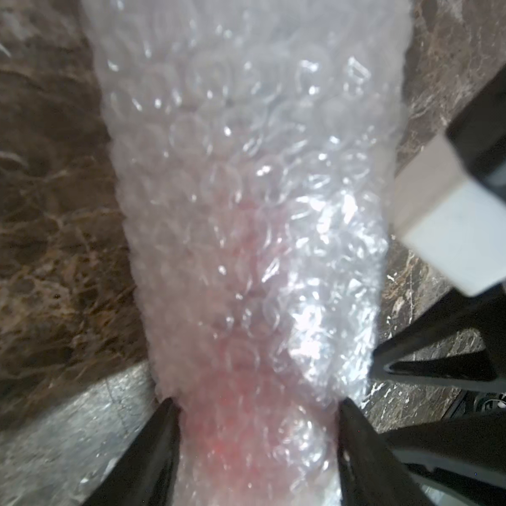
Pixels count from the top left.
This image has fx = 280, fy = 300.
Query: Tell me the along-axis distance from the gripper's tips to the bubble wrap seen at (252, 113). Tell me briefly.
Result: Looks like 0.6 centimetres.
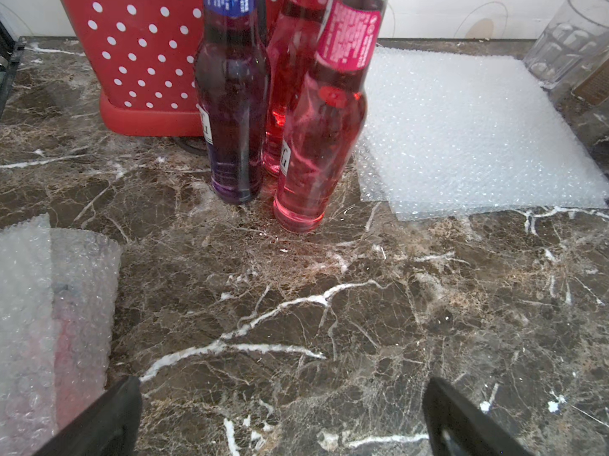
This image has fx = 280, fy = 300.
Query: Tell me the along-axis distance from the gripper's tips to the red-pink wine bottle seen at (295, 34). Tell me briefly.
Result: Looks like 17.3 centimetres.
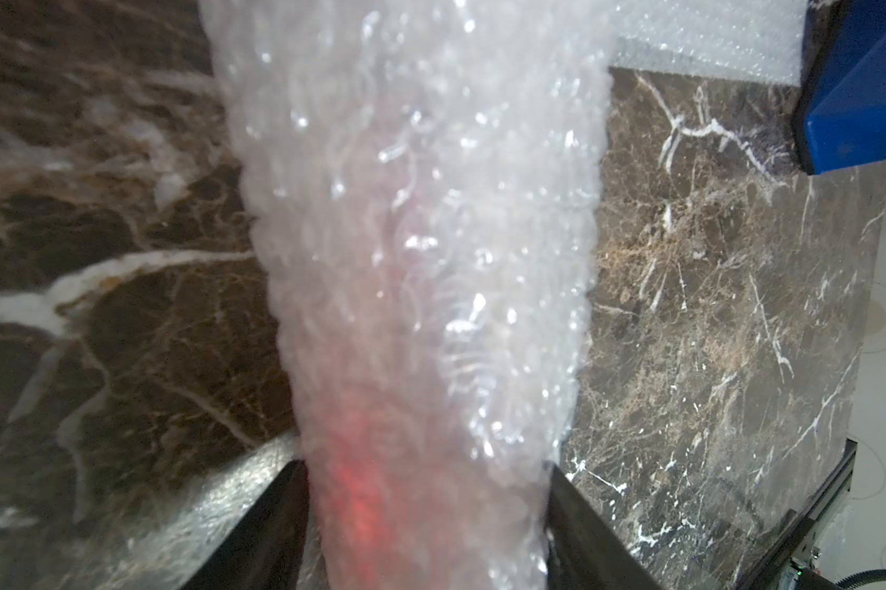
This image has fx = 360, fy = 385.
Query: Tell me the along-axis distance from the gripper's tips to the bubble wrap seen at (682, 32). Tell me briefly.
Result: Looks like 15.1 centimetres.
